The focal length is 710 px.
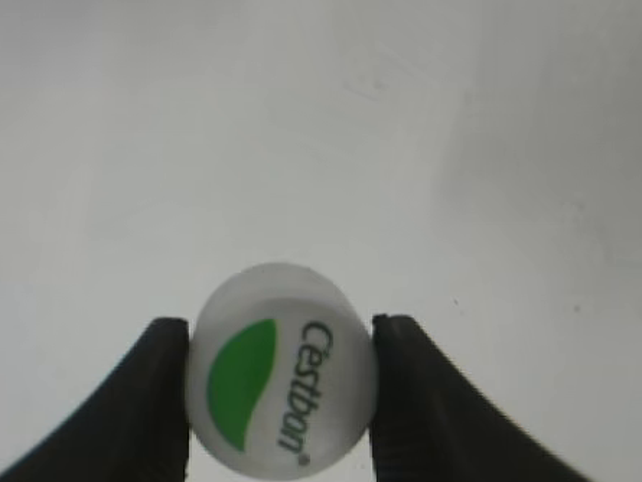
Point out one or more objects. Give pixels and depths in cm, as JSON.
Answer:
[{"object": "cap", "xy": [283, 393], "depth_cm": 10.5}]

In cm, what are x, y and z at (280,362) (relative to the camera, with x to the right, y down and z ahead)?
(-0.6, 1.8, 10.5)

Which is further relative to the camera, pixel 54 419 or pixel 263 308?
pixel 54 419

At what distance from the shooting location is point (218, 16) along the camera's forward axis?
154 mm

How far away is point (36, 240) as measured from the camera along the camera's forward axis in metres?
0.168

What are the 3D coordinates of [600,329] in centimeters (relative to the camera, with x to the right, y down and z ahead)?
(6.4, 2.0, 16.6)

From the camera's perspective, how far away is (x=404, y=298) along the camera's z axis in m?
0.167

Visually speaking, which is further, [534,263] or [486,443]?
[534,263]

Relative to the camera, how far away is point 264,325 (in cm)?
10.4

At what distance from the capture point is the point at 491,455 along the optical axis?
0.079m

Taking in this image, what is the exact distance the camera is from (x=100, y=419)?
8.5 cm

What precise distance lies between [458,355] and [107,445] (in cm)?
10.6

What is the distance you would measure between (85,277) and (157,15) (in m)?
0.064

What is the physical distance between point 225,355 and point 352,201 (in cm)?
6.6

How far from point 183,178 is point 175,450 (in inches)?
2.93

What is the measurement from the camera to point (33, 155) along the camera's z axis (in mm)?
164

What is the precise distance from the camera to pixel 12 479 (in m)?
0.073

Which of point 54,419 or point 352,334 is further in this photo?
point 54,419
